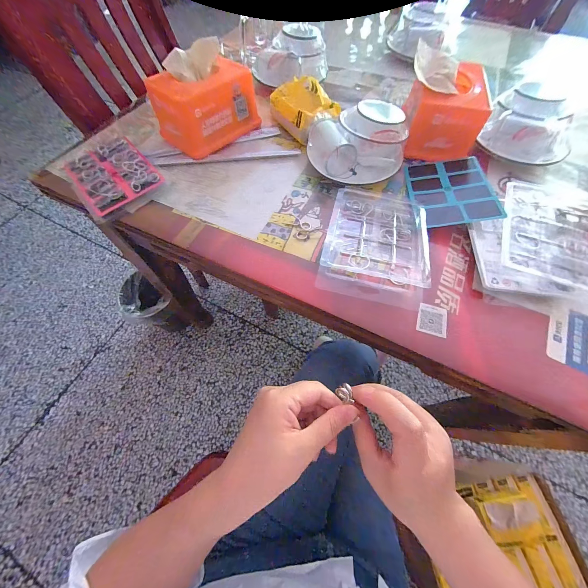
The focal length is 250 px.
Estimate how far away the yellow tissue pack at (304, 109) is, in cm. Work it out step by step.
Edges: (270, 95), (307, 137)
Real size ≈ 10.3 cm
Size in the image = sqrt((307 - 270)^2 + (137 - 95)^2) = 56 px
Depth = focal length * real size / size in the image = 250 * 10.3 / 56 = 46.0 cm
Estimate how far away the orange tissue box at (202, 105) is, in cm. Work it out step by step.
Edges: (175, 48), (216, 152)
Real size ≈ 19.0 cm
Size in the image = sqrt((216 - 175)^2 + (152 - 48)^2) = 112 px
Depth = focal length * real size / size in the image = 250 * 19.0 / 112 = 42.4 cm
